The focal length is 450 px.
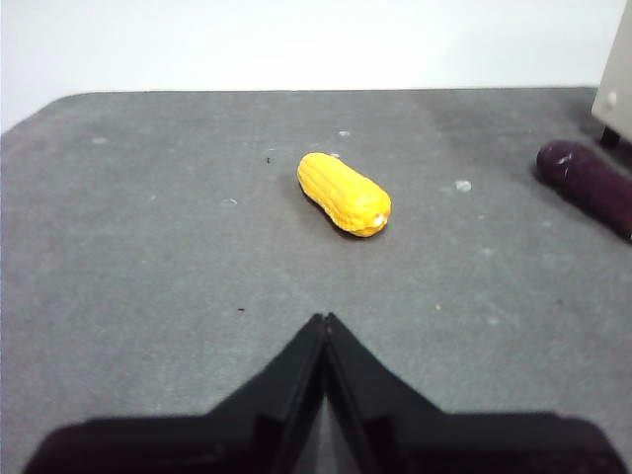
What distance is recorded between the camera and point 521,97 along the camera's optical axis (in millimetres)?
695

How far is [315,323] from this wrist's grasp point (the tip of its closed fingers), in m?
0.007

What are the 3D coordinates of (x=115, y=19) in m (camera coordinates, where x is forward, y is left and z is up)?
(0.666, 0.308, 0.324)

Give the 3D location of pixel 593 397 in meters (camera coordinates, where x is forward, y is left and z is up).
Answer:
(0.248, -0.149, -0.088)

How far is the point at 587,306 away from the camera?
1.012ft

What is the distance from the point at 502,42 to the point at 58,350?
0.73m

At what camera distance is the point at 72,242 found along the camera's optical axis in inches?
14.41

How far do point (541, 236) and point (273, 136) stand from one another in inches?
13.16

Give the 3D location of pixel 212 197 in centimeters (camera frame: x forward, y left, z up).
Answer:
(43.3, 10.7, 3.9)

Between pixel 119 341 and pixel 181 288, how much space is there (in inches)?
2.18

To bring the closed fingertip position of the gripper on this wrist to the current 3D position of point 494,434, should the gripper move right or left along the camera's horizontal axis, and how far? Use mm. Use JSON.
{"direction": "right", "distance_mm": 19}

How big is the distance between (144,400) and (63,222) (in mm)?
222

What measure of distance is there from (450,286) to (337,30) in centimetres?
51.4

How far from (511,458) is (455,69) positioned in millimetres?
769

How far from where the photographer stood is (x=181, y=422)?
57mm

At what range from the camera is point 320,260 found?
350 mm

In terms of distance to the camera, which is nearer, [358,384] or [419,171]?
[358,384]

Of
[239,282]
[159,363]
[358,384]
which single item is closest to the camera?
[358,384]

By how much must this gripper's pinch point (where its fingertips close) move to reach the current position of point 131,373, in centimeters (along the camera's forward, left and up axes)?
(13.5, 11.1, -4.8)

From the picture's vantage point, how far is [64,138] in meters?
0.55

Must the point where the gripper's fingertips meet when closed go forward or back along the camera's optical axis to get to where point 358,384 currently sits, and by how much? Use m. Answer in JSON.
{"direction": "back", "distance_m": 0.035}

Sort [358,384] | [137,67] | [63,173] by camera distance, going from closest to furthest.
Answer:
[358,384]
[63,173]
[137,67]

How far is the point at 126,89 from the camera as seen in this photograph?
0.72 metres

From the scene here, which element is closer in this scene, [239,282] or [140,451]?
[140,451]

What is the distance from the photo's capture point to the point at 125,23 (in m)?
0.67

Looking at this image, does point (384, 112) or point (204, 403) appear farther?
point (384, 112)

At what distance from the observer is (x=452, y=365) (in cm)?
26.5
